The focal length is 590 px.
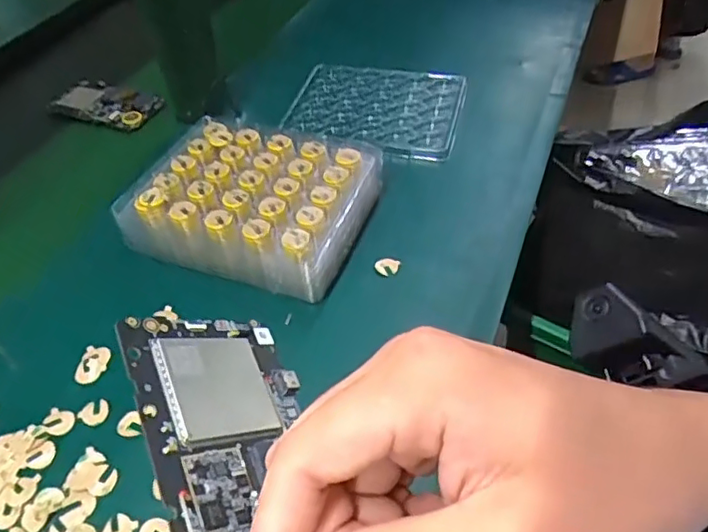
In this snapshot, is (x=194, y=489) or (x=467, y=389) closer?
(x=467, y=389)

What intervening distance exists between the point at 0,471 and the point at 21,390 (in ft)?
0.182

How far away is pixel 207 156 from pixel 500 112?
0.966ft

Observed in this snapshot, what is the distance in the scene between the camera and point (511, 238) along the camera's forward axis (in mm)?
469

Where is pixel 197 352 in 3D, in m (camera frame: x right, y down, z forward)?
(-0.057, 0.031, 0.214)

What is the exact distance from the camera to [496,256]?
1.499 feet

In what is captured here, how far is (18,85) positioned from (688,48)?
208.9 centimetres

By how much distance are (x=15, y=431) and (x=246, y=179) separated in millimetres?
231

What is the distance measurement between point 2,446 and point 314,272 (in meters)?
0.221

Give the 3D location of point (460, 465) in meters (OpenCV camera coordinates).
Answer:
(0.029, 0.055, 0.162)

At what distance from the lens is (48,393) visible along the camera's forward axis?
0.386 meters

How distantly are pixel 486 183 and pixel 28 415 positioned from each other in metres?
0.392

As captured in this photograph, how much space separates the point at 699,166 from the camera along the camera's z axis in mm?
594

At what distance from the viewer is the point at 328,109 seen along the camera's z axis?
0.594 meters

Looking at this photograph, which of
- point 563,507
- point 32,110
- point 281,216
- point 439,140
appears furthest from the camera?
point 32,110

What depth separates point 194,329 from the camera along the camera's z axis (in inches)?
8.79

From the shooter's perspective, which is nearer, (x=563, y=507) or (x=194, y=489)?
(x=563, y=507)

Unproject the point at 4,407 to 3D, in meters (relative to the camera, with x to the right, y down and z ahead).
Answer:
(-0.224, 0.091, 0.380)

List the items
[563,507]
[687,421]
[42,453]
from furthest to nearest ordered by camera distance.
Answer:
[42,453] > [687,421] > [563,507]

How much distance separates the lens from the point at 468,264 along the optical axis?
0.457 m

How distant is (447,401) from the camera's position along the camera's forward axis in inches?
6.19

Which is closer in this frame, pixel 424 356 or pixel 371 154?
pixel 424 356

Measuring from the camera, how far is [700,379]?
216mm
